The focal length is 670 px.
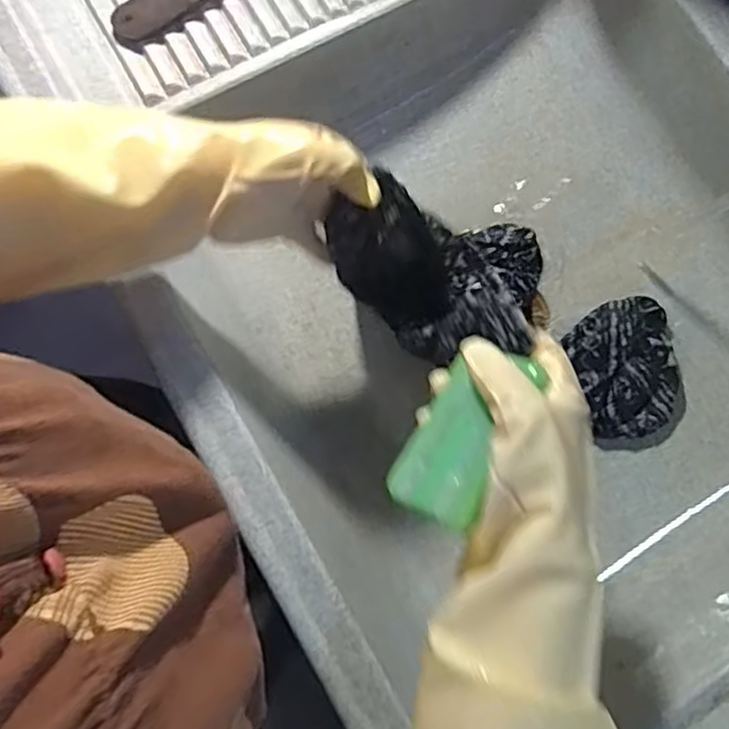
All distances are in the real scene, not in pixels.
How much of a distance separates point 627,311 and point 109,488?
463 mm

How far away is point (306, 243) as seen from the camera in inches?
20.82

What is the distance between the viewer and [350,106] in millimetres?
635

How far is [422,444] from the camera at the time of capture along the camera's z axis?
41.0 centimetres

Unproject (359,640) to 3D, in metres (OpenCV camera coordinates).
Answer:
(0.004, 0.173, 0.479)

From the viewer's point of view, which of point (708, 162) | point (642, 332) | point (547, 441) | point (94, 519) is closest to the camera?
point (94, 519)

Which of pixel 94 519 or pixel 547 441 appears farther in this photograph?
pixel 547 441

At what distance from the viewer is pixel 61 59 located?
1.802 ft

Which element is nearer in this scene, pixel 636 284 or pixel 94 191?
pixel 94 191

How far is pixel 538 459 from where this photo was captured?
13.62 inches

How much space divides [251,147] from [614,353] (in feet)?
1.223

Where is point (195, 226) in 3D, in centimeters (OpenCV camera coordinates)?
(-10.1, -9.0, 43.6)

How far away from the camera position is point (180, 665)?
0.311 metres

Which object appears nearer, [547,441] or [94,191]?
[547,441]

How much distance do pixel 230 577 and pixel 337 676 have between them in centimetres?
14.6

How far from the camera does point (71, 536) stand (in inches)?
11.78

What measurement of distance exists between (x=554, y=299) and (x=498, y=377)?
0.317 meters

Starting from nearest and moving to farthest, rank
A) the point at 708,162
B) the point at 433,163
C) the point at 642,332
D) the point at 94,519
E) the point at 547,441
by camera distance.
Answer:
the point at 94,519
the point at 547,441
the point at 708,162
the point at 642,332
the point at 433,163

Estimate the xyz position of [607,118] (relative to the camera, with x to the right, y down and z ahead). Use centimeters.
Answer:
(24.6, -24.8, 61.2)

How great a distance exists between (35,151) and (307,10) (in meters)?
0.266

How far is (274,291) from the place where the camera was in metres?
0.660

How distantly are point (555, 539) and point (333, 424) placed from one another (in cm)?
32.5

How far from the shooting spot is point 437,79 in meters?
0.629
